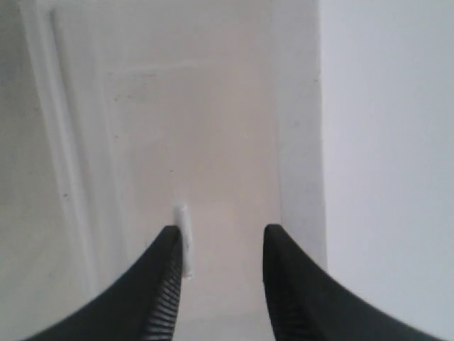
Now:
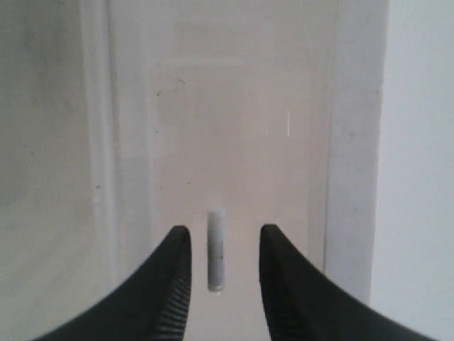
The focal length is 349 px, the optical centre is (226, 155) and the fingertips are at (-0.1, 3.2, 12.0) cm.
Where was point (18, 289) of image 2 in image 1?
[10, 293]
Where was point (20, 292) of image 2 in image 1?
[13, 295]
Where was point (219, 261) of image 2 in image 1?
[186, 250]
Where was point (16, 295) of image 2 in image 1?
[10, 298]
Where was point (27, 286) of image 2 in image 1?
[19, 289]
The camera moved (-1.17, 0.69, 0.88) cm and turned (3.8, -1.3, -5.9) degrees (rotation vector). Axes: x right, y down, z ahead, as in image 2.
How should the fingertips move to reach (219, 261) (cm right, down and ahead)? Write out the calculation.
In image 1: (186, 250)
Lens distortion: small
Corrected for the turn = (186, 250) rotated by (-3.8, 1.3, 5.9) degrees = (182, 271)
Disparity in x = 182 - 219 = -37 px
Pixels from centre = 182 - 226 = -44 px
Depth = (focal length * move right - pixels from centre * move ahead) / disparity = (349 * (-1.17) - (-44) * 0.88) / (-37) = (-408.33 - (-38.72)) / (-37) = -369.61 / (-37) = 10.0 cm
Right of the camera = (x - centre x) * depth / focal length = (219 - 226) * 10.0 / 349 = -0.2 cm
Down from the camera = (y - centre y) * depth / focal length = (261 - 155) * 10.0 / 349 = 3.0 cm
Offset = (right, down, depth) - fingertips = (-0.2, 3.0, 10.0) - (-0.1, 3.2, 12.0) = (-0.1, -0.2, -2.0) cm
Would closing now pinch that exact spot? yes
